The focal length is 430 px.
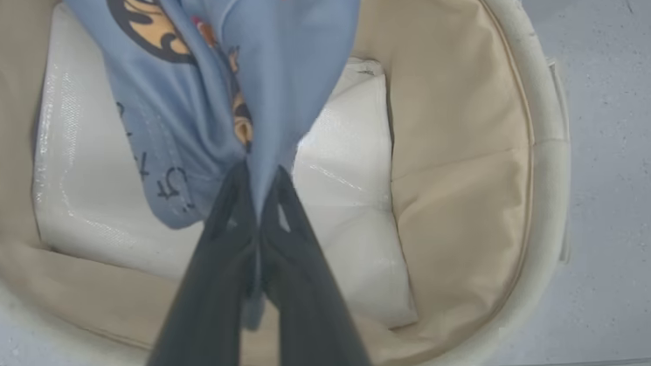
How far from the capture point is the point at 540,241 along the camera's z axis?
20.8cm

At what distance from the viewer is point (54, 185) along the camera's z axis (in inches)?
10.34

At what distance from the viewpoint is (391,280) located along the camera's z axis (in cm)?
29.5

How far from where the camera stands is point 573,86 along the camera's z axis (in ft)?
1.78

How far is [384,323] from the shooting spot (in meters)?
0.28

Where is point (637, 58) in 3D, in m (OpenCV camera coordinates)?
(0.402, -0.162, 0.580)

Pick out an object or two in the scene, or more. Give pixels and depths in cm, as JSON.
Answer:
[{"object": "white folded sheet", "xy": [346, 174], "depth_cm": 34.1}]

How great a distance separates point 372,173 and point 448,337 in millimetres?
136

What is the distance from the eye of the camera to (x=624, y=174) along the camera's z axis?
55.0 cm

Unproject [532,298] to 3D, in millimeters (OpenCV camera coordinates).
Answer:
(88, 49, 203)

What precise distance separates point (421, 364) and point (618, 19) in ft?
1.91

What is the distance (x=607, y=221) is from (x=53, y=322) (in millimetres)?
564

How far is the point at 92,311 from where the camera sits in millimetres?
215

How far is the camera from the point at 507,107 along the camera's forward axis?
0.743ft

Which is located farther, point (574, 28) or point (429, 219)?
point (574, 28)

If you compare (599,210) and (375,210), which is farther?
(599,210)

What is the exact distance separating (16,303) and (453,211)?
22.3 cm

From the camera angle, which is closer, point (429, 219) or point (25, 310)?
point (25, 310)
